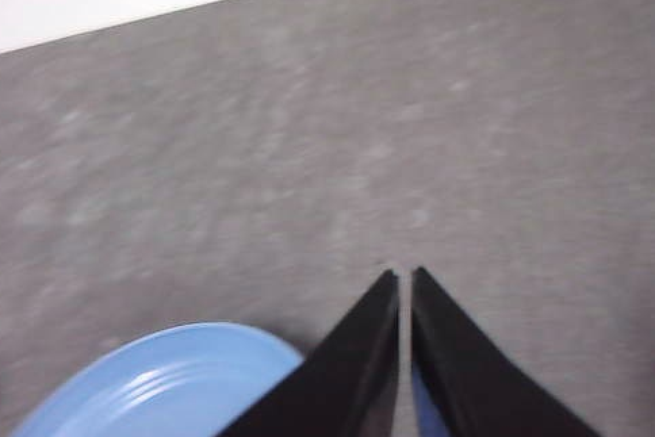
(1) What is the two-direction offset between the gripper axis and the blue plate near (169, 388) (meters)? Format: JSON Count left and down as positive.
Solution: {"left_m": 0.129, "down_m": 0.177}
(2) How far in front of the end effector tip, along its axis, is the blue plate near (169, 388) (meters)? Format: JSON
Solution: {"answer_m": 0.163}
